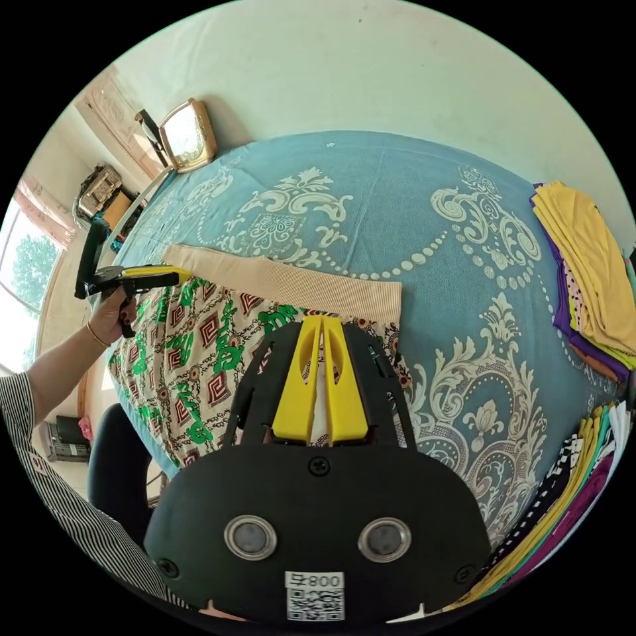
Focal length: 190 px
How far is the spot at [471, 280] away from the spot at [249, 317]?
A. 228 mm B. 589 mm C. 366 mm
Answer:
C
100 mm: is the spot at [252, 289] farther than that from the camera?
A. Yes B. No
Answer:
A
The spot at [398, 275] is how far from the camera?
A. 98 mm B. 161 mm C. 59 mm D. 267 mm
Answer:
D
